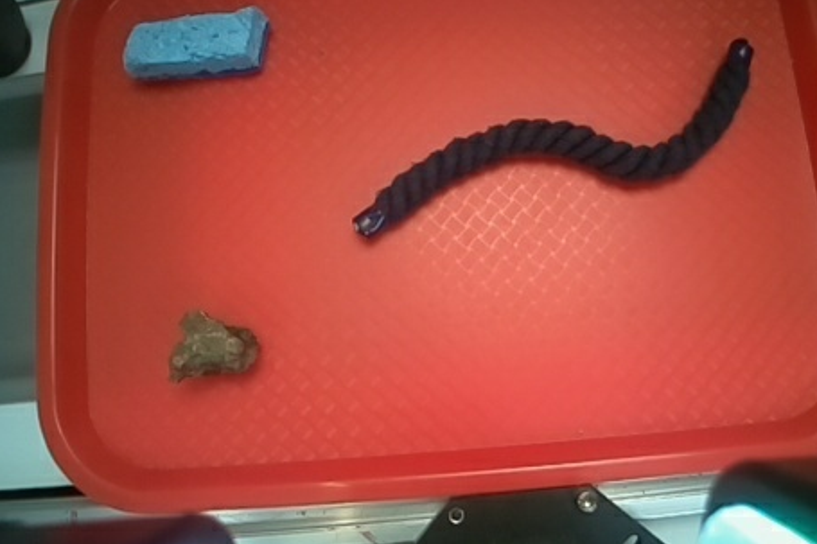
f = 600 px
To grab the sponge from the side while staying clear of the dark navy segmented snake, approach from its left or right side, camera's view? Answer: Left.
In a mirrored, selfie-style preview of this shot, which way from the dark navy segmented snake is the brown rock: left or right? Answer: Right.
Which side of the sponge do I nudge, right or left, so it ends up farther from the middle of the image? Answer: Right.
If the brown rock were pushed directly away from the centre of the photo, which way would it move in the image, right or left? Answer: Left.
